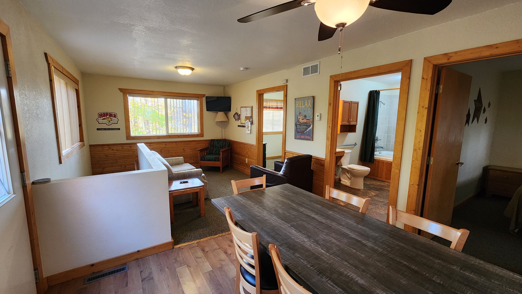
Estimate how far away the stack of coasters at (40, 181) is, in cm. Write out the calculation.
Edges: (31, 182), (51, 180)
True size ≈ 16.0 cm
Apparent size = √((51 − 31)² + (182 − 180)²) = 20 px
Focal length ≈ 200 px
Distance from the camera = focal length × true size / apparent size = 200 × 16.0 / 20 = 160.0 cm
